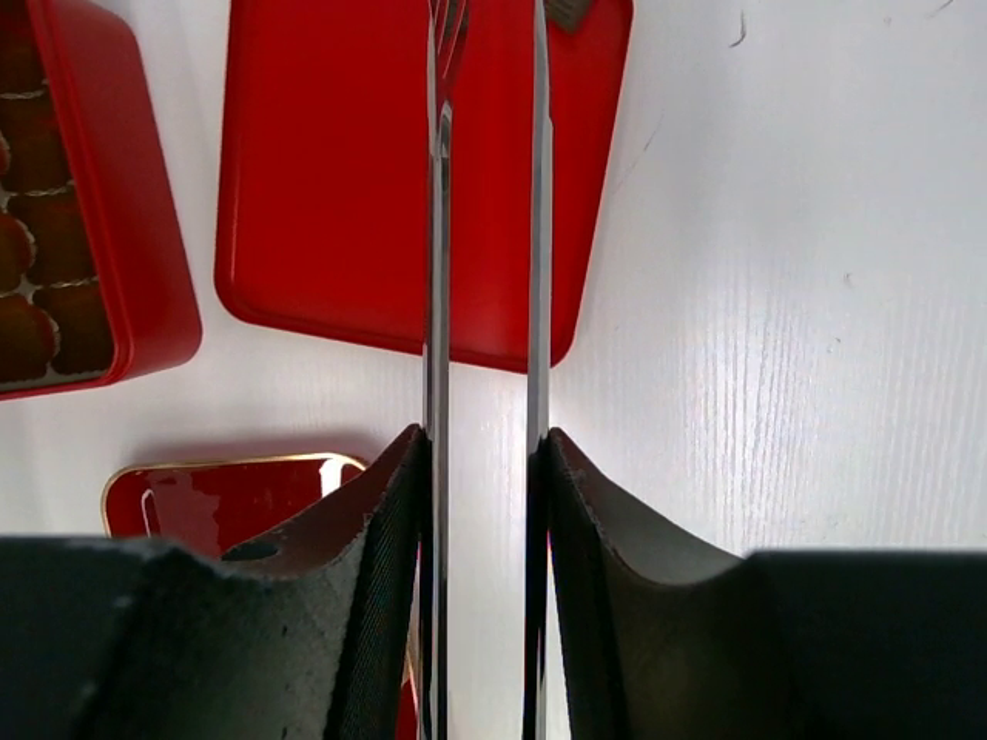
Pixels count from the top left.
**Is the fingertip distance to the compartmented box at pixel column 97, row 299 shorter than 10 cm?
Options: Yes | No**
No

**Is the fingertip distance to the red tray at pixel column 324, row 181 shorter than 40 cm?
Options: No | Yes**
Yes

